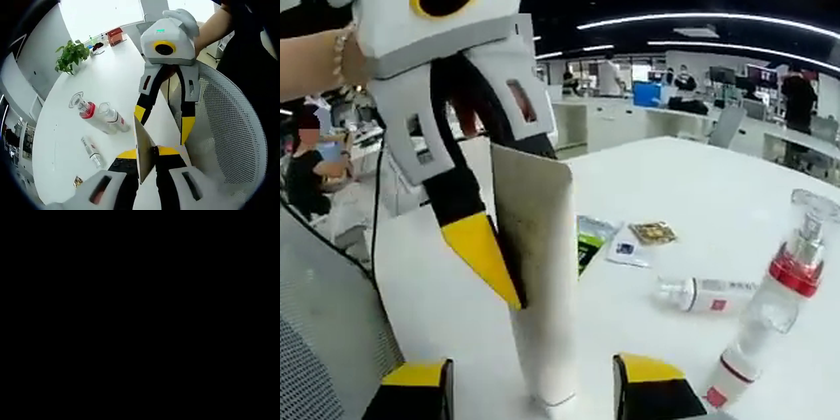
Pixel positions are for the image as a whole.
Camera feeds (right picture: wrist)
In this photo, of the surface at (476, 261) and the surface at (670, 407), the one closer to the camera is the surface at (670, 407).
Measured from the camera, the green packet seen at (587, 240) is 0.406 metres away.
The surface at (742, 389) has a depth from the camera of 0.110 metres.
